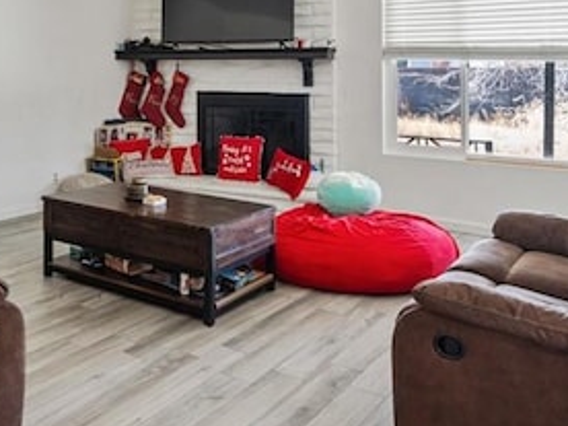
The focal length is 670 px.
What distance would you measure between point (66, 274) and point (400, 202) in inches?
114

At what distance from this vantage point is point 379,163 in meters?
5.69

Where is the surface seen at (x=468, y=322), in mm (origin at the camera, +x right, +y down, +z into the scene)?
(489, 293, 1997)

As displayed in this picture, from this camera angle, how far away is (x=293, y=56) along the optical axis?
5695mm

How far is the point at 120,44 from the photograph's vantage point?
6284 millimetres

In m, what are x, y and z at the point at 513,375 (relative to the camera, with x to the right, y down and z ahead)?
(0.59, 0.43, 1.97)

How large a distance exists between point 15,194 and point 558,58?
425 cm

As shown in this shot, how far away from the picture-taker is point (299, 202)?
5441 mm

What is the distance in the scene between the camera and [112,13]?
616cm

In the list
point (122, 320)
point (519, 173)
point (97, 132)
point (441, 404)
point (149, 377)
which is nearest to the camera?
point (441, 404)

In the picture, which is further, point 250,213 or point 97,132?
point 97,132

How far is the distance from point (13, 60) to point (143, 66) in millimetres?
1487

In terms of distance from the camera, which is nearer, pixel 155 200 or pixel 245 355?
pixel 245 355

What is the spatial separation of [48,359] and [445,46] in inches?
153

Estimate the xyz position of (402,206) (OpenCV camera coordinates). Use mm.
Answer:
(904, -65, 5628)

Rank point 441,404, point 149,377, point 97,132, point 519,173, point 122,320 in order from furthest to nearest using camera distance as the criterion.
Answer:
point 97,132, point 519,173, point 122,320, point 149,377, point 441,404

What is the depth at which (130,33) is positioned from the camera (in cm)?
640

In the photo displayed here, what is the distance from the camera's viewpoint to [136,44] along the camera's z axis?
20.4 ft

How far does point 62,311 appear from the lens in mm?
3321

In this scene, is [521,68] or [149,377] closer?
[149,377]

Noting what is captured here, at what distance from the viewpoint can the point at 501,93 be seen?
5308 millimetres

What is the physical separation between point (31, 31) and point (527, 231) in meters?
4.16

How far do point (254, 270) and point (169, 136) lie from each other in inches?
115
